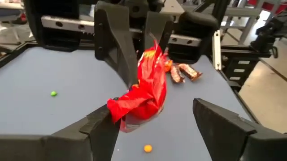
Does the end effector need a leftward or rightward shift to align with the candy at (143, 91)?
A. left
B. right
A
